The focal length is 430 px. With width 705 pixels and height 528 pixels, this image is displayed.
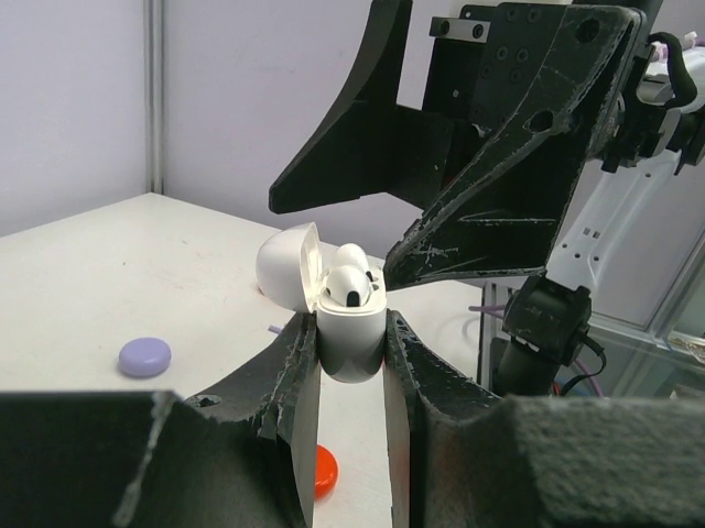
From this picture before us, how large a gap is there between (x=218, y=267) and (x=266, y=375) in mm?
610

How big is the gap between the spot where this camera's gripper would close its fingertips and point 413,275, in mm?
30

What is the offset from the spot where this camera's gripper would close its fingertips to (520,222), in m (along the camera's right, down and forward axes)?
(0.070, -0.037, 0.032)

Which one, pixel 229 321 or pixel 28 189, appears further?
pixel 28 189

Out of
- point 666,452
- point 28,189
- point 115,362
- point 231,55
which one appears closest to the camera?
point 666,452

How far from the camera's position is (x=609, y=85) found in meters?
0.155

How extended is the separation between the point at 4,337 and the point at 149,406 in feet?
1.787

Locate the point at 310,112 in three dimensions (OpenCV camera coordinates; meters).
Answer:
(-0.079, -0.287, 0.795)

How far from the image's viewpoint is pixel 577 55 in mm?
151

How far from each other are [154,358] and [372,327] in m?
0.387

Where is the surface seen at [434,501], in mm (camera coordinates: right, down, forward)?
(12, 33, 61)

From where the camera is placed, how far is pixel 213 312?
1.826 feet

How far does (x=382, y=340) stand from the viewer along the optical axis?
12.6cm

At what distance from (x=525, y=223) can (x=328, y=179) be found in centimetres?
9.9

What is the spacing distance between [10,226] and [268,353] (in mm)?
753

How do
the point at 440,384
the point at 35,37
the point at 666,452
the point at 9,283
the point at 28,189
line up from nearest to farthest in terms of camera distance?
1. the point at 666,452
2. the point at 440,384
3. the point at 9,283
4. the point at 35,37
5. the point at 28,189

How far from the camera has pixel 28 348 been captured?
1.442ft

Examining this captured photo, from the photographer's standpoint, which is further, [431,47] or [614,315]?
[614,315]

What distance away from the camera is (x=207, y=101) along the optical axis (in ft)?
2.773

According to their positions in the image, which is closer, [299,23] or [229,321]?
[229,321]

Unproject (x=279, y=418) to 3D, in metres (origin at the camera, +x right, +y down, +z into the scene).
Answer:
(-0.012, 0.024, 0.068)

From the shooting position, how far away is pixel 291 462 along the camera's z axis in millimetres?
78

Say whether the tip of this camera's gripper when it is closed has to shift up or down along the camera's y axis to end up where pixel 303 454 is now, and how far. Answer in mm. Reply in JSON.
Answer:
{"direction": "down", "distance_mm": 23}

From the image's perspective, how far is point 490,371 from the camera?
54.5 centimetres

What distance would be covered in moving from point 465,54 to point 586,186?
587 millimetres

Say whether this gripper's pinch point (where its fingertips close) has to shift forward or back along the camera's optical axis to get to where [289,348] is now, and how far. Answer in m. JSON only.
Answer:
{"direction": "back", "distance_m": 0.043}

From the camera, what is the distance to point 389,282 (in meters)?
0.157
